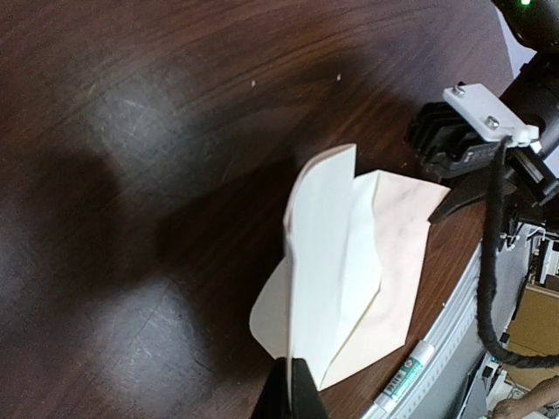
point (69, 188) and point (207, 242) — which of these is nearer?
point (69, 188)

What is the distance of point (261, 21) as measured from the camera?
12.1cm

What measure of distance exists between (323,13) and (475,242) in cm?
32.4

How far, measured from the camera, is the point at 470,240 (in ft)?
1.014

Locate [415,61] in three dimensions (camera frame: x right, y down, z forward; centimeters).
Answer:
(10.1, -12.3, 19.4)

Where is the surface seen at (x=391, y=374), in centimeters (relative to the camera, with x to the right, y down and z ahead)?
(10.5, 15.7, 25.6)

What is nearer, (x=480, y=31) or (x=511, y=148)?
(x=511, y=148)

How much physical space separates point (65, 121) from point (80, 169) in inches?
0.77

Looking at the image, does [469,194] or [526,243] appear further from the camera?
[526,243]

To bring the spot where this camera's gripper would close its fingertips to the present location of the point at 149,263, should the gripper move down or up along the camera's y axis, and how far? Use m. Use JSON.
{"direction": "up", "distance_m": 0.034}

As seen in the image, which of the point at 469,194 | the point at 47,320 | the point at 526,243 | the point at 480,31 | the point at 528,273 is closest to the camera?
the point at 47,320

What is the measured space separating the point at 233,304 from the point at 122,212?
0.069 meters

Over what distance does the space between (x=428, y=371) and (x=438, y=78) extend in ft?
1.089

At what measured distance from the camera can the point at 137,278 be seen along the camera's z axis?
0.365 ft

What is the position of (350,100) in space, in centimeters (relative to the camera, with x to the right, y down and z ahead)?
(3.7, -6.9, 16.1)

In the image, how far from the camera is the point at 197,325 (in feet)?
0.428

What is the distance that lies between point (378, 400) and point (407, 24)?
335mm

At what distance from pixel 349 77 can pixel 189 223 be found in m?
0.123

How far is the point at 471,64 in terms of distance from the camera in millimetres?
258

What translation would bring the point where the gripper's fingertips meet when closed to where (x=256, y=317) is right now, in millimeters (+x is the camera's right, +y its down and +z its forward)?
(-17, -1, 56)

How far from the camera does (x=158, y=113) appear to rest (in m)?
0.105

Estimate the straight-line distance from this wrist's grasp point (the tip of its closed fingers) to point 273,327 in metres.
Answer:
0.064

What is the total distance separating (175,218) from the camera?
0.385 feet

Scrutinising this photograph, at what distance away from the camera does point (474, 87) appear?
0.131 m

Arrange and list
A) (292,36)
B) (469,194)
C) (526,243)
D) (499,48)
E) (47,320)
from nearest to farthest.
1. (47,320)
2. (292,36)
3. (469,194)
4. (499,48)
5. (526,243)

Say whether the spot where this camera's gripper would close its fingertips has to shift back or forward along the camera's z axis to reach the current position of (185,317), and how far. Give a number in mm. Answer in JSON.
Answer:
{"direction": "forward", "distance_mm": 34}

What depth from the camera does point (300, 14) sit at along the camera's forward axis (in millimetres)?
132
